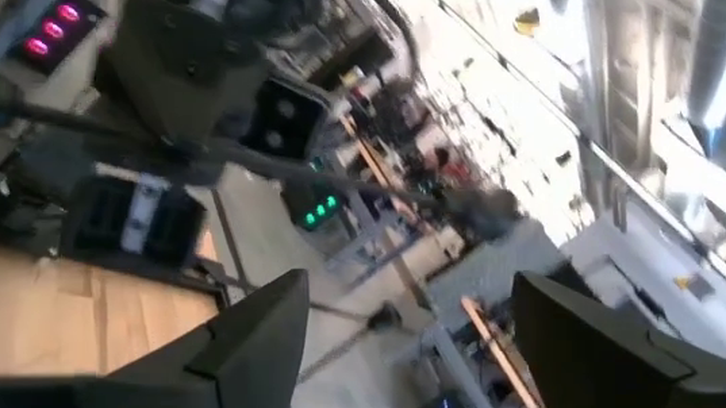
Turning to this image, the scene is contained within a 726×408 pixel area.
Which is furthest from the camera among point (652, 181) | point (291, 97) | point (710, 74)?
point (652, 181)

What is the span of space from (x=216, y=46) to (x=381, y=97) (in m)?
4.516

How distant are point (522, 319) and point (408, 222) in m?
3.751

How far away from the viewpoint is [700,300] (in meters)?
3.366

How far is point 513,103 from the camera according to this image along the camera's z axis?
4.485m

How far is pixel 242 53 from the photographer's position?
0.189 metres

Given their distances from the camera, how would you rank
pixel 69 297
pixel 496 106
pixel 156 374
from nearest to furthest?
pixel 156 374, pixel 69 297, pixel 496 106

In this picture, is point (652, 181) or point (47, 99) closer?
point (47, 99)

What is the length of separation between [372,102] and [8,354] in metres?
4.263

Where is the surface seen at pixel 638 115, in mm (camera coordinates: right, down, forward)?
(2289, -733, 3566)

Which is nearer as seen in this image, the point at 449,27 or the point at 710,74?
the point at 710,74

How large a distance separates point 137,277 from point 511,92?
14.527ft

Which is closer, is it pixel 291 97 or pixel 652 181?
pixel 291 97

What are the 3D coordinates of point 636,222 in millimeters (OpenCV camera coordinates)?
(2464, 165, 3860)

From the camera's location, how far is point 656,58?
117.76 inches

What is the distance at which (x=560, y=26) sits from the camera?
3.440 meters

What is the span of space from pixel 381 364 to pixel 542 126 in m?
2.773

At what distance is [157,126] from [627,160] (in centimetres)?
452.8

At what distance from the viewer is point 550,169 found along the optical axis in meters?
4.228

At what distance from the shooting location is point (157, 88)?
151 millimetres

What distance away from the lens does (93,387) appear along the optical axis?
0.115 feet

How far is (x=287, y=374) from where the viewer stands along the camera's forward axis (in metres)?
0.087

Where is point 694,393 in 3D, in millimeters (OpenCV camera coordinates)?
(42, 24, 53)
